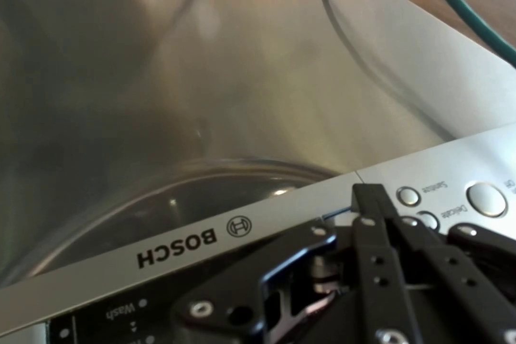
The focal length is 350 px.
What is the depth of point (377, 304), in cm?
7.8
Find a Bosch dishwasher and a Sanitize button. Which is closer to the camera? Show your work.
Bosch dishwasher: pixel (291, 95), depth ≈ 26.3 cm
Sanitize button: pixel (408, 197), depth ≈ 18.2 cm
Comparison: 18.2 < 26.3
Closer to the camera: Sanitize button
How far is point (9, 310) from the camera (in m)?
0.13
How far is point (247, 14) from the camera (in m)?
0.35
